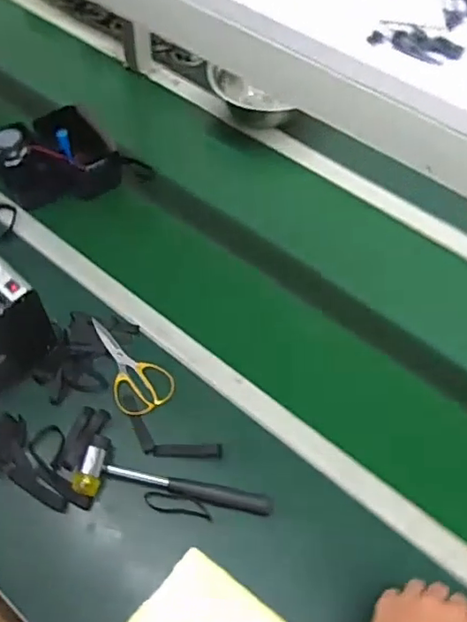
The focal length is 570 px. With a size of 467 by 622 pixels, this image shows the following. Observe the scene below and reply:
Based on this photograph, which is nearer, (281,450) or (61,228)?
(281,450)

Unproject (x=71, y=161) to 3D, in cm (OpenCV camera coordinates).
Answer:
(-28.0, -25.2, 100.3)

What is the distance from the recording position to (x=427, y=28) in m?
0.429

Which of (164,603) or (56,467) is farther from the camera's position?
(56,467)

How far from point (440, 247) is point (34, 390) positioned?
2.216ft

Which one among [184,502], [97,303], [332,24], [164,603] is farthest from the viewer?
[97,303]

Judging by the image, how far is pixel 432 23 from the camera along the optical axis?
0.436 meters

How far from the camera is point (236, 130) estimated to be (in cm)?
112.6

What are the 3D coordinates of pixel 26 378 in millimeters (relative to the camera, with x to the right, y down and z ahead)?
(-297, 98, 786)

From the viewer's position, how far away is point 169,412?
2.622 feet

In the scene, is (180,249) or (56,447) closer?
(56,447)

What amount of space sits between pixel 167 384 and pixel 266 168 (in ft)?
1.486

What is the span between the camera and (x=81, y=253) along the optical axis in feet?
3.121

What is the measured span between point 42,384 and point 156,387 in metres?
0.164

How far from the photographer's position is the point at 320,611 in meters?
0.690

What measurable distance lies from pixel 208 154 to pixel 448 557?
0.786m

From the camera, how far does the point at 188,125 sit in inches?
45.65

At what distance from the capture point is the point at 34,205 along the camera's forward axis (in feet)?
3.282

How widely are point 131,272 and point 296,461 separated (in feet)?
1.301

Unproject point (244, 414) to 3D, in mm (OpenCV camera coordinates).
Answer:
(14, 147, 795)

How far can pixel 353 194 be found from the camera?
102.0cm

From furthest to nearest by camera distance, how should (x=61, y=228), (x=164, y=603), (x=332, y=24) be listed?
(x=61, y=228), (x=164, y=603), (x=332, y=24)

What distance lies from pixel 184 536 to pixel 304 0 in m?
0.587
